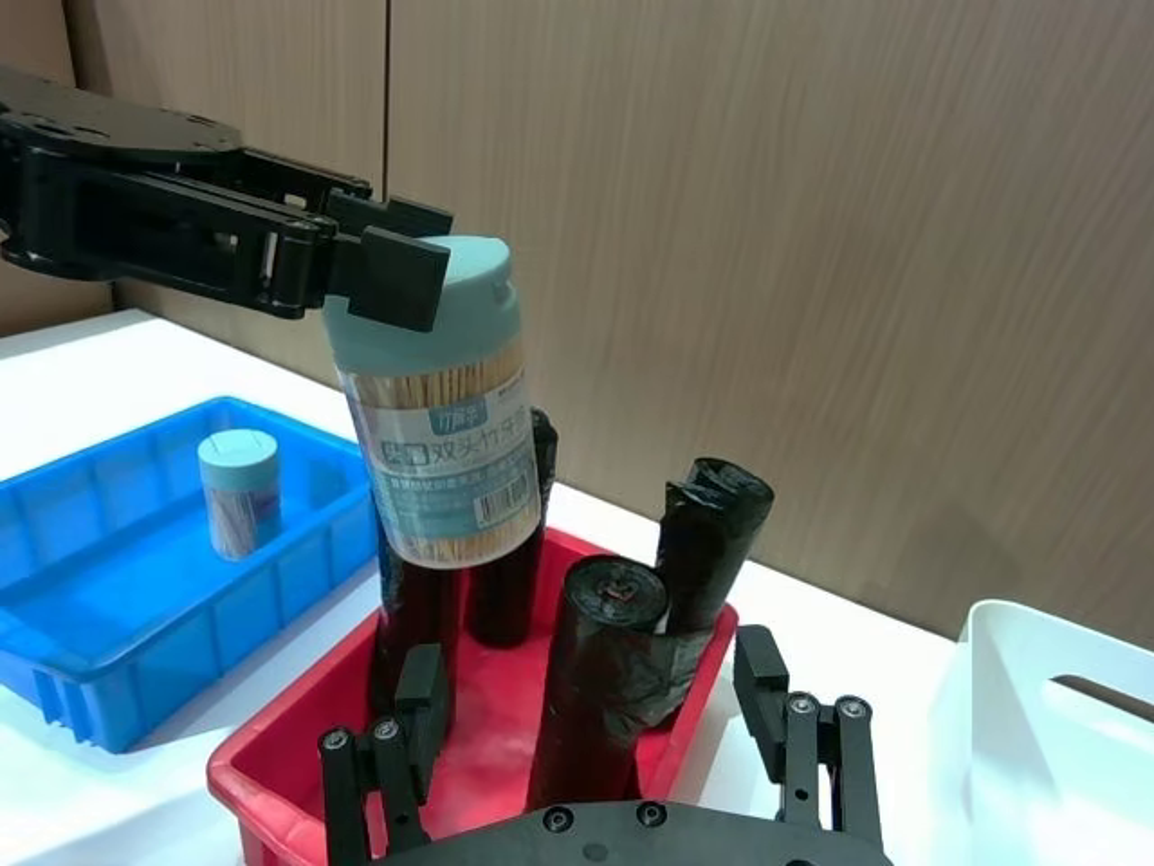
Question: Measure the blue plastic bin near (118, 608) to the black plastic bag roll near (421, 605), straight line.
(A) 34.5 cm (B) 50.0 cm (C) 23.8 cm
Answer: (C) 23.8 cm

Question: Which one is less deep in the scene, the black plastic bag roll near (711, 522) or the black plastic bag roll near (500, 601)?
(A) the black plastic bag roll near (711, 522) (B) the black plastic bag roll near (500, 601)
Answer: (A) the black plastic bag roll near (711, 522)

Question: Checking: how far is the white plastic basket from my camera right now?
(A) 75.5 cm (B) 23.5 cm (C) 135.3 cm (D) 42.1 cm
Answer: (D) 42.1 cm

